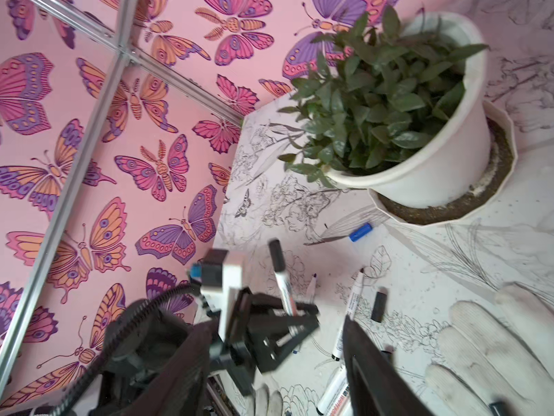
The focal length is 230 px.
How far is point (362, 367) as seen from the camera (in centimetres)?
7.6

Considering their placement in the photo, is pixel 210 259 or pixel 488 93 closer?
pixel 210 259

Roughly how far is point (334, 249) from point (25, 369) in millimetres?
764

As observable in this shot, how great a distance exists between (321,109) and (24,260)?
29.20 inches

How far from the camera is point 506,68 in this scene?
27.6 centimetres

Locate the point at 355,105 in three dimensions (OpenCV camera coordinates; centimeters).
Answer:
(6.8, -8.4, 20.3)

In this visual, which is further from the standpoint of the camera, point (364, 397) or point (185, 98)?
point (185, 98)

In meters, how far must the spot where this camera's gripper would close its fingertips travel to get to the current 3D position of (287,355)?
0.21

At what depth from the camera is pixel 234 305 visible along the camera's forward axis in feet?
0.97

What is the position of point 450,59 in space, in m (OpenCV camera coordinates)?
(0.138, -0.110, 0.183)

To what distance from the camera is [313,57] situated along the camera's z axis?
527 millimetres

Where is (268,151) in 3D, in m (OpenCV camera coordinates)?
(-0.024, -0.145, 0.637)

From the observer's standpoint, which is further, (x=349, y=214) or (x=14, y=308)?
(x=14, y=308)

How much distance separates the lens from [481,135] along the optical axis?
225 millimetres

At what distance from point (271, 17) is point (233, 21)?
9.3 centimetres

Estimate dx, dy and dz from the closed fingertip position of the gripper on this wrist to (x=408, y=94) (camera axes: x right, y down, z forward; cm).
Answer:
(10.2, -12.9, 8.2)

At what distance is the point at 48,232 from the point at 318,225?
62.4cm

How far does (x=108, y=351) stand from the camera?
0.21 m

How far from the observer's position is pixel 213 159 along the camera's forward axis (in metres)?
0.82

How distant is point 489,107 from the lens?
265 millimetres

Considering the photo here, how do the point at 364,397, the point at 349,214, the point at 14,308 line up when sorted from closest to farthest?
the point at 364,397
the point at 349,214
the point at 14,308

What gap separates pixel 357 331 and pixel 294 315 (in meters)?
0.20

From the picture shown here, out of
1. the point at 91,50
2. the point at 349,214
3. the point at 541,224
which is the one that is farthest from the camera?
the point at 91,50

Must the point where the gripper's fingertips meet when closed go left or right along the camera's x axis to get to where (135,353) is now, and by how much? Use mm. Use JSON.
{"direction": "left", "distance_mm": 137}

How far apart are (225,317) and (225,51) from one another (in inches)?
23.10

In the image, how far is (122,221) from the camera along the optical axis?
2.170 ft

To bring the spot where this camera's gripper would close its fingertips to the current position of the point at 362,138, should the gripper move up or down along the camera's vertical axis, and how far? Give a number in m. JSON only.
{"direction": "up", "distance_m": 0.108}
